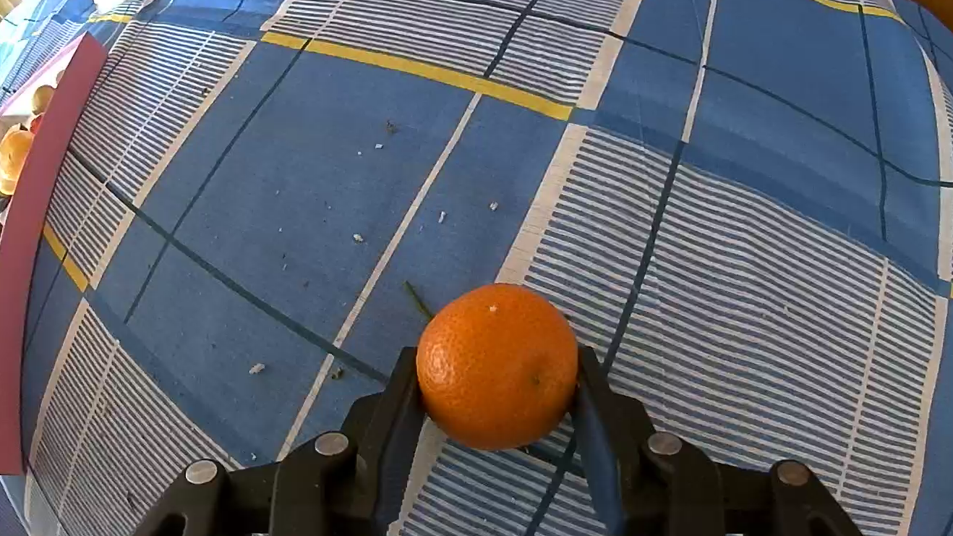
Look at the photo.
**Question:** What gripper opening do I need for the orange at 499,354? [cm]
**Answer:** Just about 3.8 centimeters.

